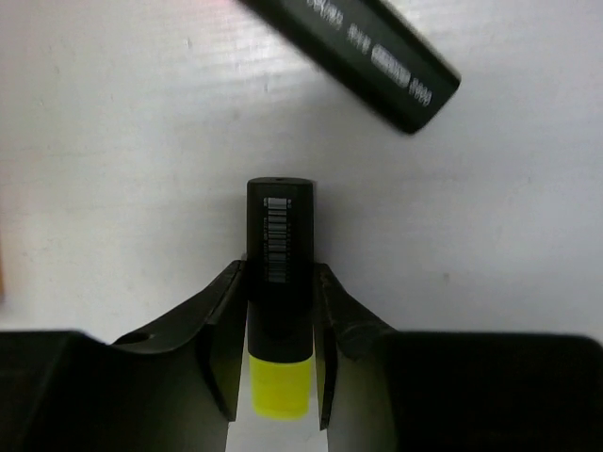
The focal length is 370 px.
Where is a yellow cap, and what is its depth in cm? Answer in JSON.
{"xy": [279, 385], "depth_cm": 14.2}
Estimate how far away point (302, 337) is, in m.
0.139
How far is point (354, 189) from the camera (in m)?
0.136
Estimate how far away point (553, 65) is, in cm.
11.7
